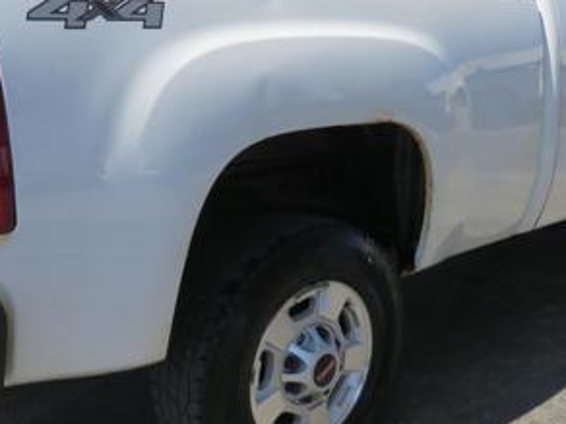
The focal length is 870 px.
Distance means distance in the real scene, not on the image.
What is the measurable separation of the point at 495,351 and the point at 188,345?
1857mm

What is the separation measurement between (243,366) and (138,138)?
729 mm

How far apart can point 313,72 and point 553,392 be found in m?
1.78

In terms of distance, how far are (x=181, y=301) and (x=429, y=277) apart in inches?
99.8

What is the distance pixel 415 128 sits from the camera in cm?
266

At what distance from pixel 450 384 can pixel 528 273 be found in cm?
151

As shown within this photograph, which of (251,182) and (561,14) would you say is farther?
(561,14)

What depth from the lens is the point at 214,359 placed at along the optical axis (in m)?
2.27

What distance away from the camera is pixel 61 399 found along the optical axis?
3226mm

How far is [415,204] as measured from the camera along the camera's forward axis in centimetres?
288

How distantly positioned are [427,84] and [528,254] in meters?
2.70

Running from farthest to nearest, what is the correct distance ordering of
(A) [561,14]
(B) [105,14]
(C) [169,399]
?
(A) [561,14] > (C) [169,399] > (B) [105,14]

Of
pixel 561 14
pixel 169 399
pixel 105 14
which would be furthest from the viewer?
pixel 561 14

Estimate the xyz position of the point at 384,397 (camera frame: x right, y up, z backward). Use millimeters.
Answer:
(320, -588, -2836)

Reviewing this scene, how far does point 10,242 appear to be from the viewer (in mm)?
1849

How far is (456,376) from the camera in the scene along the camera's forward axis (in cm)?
349

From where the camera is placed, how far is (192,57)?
79.5 inches

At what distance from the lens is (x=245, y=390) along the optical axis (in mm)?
2364

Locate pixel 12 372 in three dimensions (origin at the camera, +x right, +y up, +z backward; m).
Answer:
(-0.61, -0.36, -1.97)

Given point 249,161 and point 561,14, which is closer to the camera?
point 249,161

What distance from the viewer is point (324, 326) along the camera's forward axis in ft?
8.53

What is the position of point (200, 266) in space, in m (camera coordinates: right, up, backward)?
(-0.22, -0.14, -2.35)
